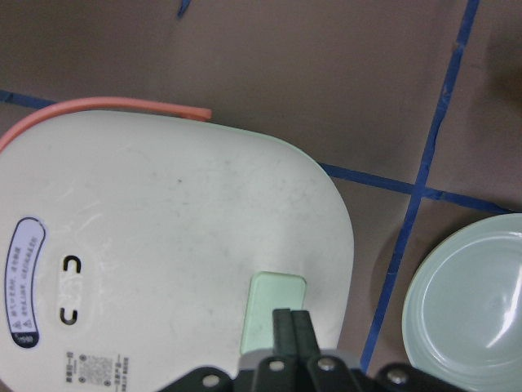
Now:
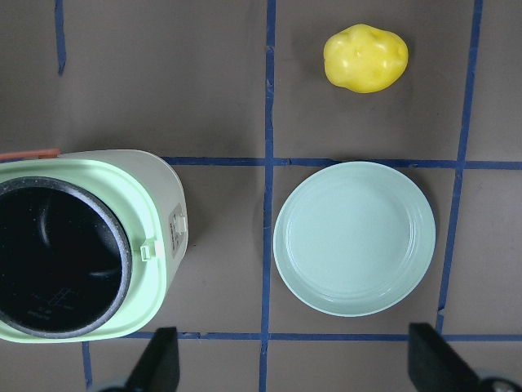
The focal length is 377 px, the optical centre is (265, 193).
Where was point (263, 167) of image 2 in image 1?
[408, 196]
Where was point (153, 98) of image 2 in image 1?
[294, 76]
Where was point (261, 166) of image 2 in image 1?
[407, 194]
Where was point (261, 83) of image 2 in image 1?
[436, 89]
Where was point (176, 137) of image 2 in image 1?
[309, 133]
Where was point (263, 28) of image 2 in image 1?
[458, 20]
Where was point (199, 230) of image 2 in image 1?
hidden
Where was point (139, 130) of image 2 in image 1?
[264, 113]
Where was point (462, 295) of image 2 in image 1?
out of view
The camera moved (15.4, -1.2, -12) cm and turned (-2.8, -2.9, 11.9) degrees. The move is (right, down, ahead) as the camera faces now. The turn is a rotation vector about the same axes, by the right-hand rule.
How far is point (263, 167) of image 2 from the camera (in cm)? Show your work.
In image 1: (408, 196)
Lens distortion: small
Without the rotation = (408, 196) rotated by (2.8, 2.9, -11.9) degrees = (426, 145)
Disparity in x = 426 - 263 = 163 px
Pixels from centre = 426 - 265 = 161 px
Depth = (focal length × move right - pixels from centre × move ahead) / disparity = (377 × 15.4 - 161 × (-12)) / 163 = (5805.8 - (-1932)) / 163 = 7737.8 / 163 = 47.5 cm
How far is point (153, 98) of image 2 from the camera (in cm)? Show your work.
In image 1: (294, 76)
Lens distortion: small
Without the rotation = (294, 76) rotated by (2.8, 2.9, -11.9) degrees = (287, 50)
Disparity in x = 287 - 153 = 134 px
Pixels from centre = 287 - 265 = 22 px
Depth = (focal length × move right - pixels from centre × move ahead) / disparity = (377 × 15.4 - 22 × (-12)) / 134 = (5805.8 - (-264)) / 134 = 6069.8 / 134 = 45.3 cm
